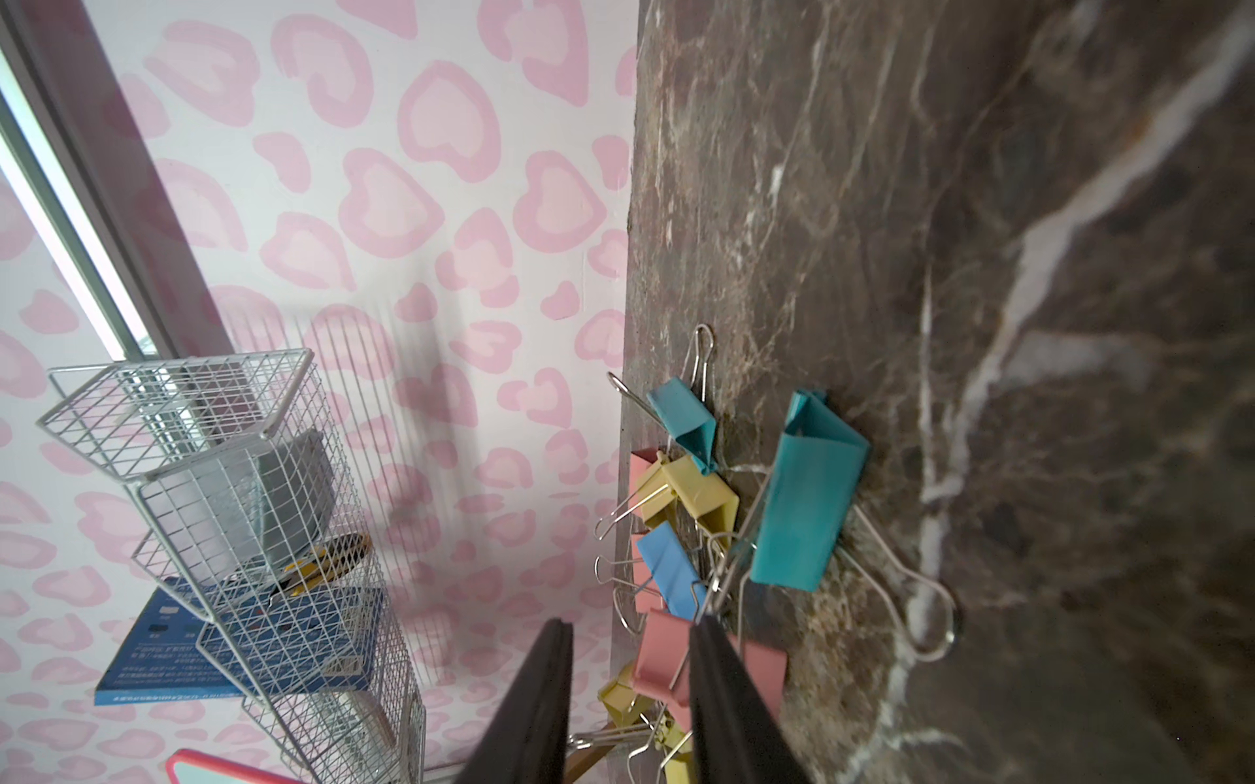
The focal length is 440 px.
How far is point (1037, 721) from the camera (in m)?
0.08
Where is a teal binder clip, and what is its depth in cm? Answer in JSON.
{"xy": [821, 453], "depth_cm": 10.9}
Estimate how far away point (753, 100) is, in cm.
15.4
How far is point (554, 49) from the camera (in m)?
0.32
